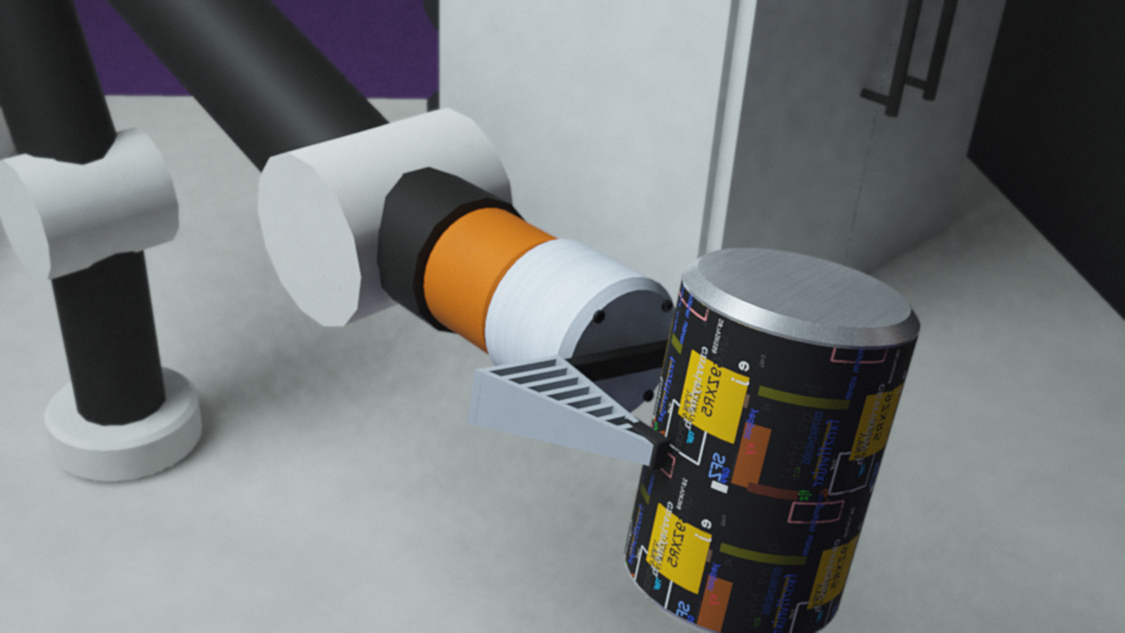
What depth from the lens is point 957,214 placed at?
126.8 centimetres

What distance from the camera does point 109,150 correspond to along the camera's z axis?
0.747 m

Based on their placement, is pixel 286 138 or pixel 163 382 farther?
pixel 163 382

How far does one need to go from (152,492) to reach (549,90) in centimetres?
45.2

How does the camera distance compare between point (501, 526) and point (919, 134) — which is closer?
point (501, 526)

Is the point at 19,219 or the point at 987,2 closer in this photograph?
the point at 19,219

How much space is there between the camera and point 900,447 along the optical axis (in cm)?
90.9

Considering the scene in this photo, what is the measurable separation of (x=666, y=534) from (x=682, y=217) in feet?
1.924

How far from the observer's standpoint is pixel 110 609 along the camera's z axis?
28.54 inches

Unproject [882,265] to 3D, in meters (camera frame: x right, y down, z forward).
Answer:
(0.316, -0.050, 1.160)

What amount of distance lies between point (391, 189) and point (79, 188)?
32.0 cm

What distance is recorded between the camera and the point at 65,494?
81.2 cm

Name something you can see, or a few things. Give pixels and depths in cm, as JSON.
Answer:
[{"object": "can", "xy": [767, 440], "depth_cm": 34.2}]

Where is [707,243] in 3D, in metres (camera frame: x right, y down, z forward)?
(0.115, -0.058, 0.938)

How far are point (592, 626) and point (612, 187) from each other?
15.29 inches

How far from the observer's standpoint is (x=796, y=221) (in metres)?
0.999

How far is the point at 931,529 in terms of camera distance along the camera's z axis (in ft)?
2.723

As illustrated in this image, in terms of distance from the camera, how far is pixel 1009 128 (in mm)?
1408
